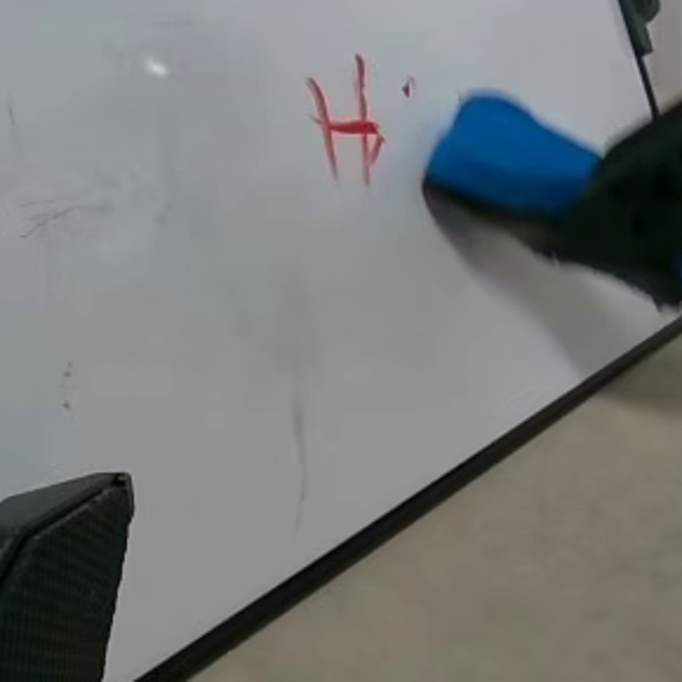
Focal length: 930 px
Actual length of the blue eraser at (506, 161), please. Roughly is fine. 34 mm
Tell me the distance between the camera and the blue eraser at (506, 161). Roughly is fine. 210 mm
